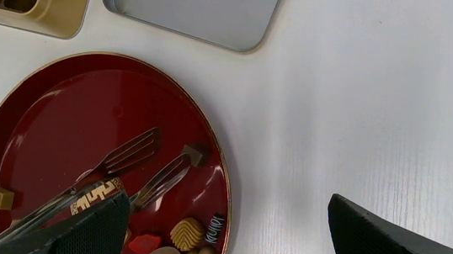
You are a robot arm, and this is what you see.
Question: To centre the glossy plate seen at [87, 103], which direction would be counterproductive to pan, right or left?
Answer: right

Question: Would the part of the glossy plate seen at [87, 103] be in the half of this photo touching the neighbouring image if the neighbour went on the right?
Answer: no

